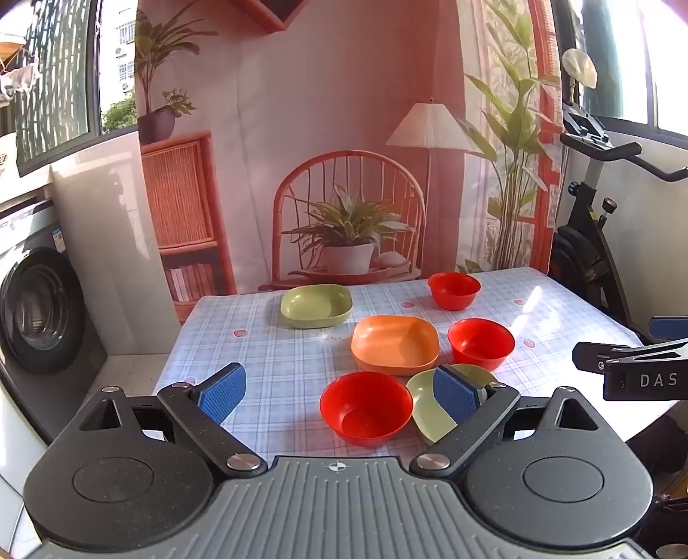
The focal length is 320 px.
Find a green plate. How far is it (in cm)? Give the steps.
Pixel: (323, 305)
Endpoints: (280, 308), (352, 304)
Span in the image = √((352 − 280)² + (308 − 304)²) = 72 px
Physical span ≈ 15.0 cm
Distance from the camera = focal length × physical span ÷ span in the image = 320 × 15.0 ÷ 72 = 66.7 cm
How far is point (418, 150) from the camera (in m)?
0.760
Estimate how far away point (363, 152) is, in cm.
75.0
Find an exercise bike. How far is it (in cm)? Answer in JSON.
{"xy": [581, 262], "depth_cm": 88.9}
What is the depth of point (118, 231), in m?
1.098
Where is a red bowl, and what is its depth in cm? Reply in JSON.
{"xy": [366, 406], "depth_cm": 42.8}
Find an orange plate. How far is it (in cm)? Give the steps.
Pixel: (390, 344)
Endpoints: (351, 343), (439, 346)
Span in the image = √((439 − 351)² + (346 − 343)²) = 88 px
Physical span ≈ 15.1 cm
Distance from the camera = focal length × physical span ÷ span in the image = 320 × 15.1 ÷ 88 = 54.9 cm
